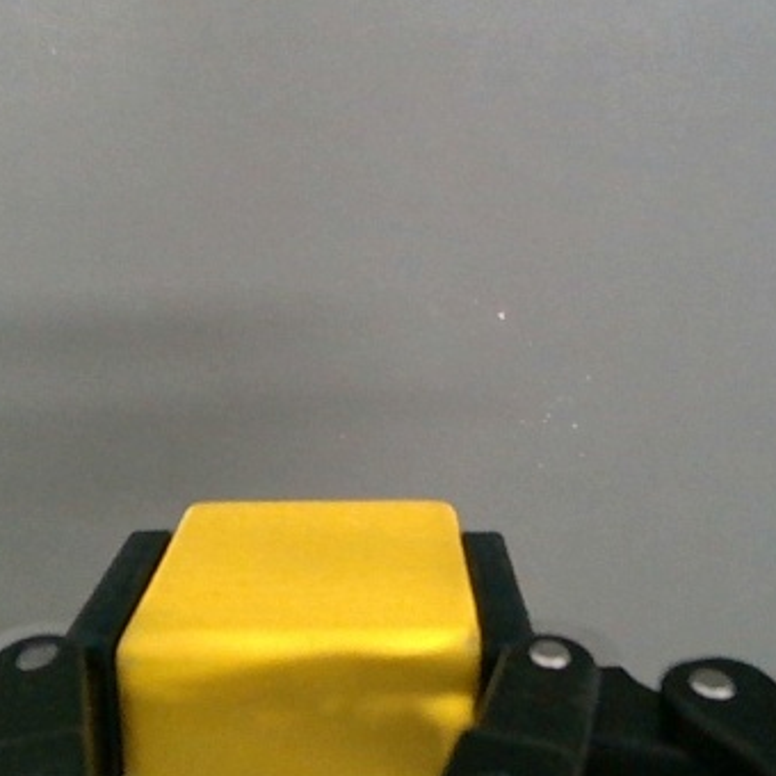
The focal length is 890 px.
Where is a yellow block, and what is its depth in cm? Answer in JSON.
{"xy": [300, 649], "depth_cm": 11.3}
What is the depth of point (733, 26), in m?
0.492
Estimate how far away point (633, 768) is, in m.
0.102
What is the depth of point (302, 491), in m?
0.564
